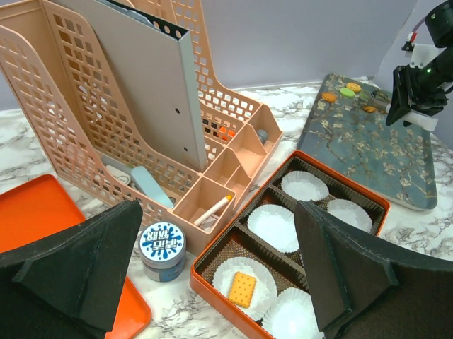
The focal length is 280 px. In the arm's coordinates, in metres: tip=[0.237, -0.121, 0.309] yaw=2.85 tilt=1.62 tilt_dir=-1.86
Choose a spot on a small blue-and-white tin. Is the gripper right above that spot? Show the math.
Small blue-and-white tin: pixel (163, 240)
Where the gripper would land: (194, 336)
Gap right in the picture: about -0.053 m
Gap up in the picture: about 0.101 m
Picture right, in the arm's axes = (cos(yaw), sin(yaw)) = (cos(2.85), sin(2.85)) = (-0.958, 0.287)
Picture up, in the arm's axes = (-sin(yaw), cos(yaw)) = (-0.287, -0.958)
Move = gap right * picture right + gap up * picture up = -0.053 * (-0.958, 0.287) + 0.101 * (-0.287, -0.958) = (0.022, -0.112) m
Goal = tip + move = (0.237, -0.121) + (0.022, -0.112) = (0.259, -0.233) m
Length of the move = sqrt(0.022^2 + (-0.112)^2) = 0.114 m
Lined up (within 0.02 m)? 0.114 >= 0.02, so no
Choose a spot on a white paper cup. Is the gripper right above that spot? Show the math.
White paper cup: pixel (306, 187)
Where the gripper would land: (194, 336)
Gap right in the picture: about 0.200 m
Gap up in the picture: about 0.265 m
Picture right, in the arm's axes = (cos(yaw), sin(yaw)) = (cos(2.85), sin(2.85)) = (-0.958, 0.287)
Picture up, in the arm's axes = (-sin(yaw), cos(yaw)) = (-0.287, -0.958)
Move = gap right * picture right + gap up * picture up = 0.200 * (-0.958, 0.287) + 0.265 * (-0.287, -0.958) = (-0.268, -0.196) m
Goal = tip + move = (0.237, -0.121) + (-0.268, -0.196) = (-0.031, -0.317) m
Length of the move = sqrt((-0.268)^2 + (-0.196)^2) = 0.332 m
Lined up (within 0.02 m)? 0.332 >= 0.02, so no
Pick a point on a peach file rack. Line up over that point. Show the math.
Peach file rack: pixel (55, 68)
Where the gripper would land: (194, 336)
Gap right in the picture: about -0.239 m
Gap up in the picture: about 0.305 m
Picture right, in the arm's axes = (cos(yaw), sin(yaw)) = (cos(2.85), sin(2.85)) = (-0.958, 0.287)
Picture up, in the arm's axes = (-sin(yaw), cos(yaw)) = (-0.287, -0.958)
Move = gap right * picture right + gap up * picture up = -0.239 * (-0.958, 0.287) + 0.305 * (-0.287, -0.958) = (0.141, -0.361) m
Goal = tip + move = (0.237, -0.121) + (0.141, -0.361) = (0.378, -0.482) m
Length of the move = sqrt(0.141^2 + (-0.361)^2) = 0.388 m
Lined up to begin with (within 0.02 m)? 0.388 >= 0.02, so no
